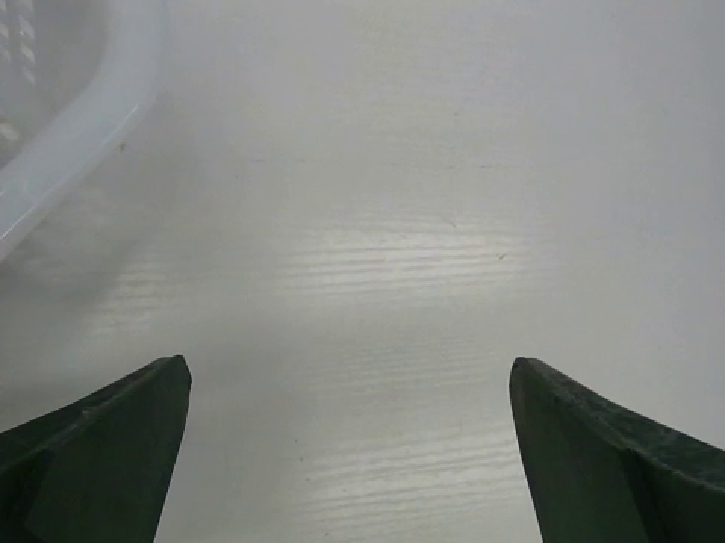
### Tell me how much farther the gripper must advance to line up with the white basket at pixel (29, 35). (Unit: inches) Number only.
3.9

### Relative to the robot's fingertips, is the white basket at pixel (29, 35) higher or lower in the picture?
higher

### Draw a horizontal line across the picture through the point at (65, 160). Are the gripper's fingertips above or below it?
below

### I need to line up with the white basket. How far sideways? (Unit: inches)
left 3.9

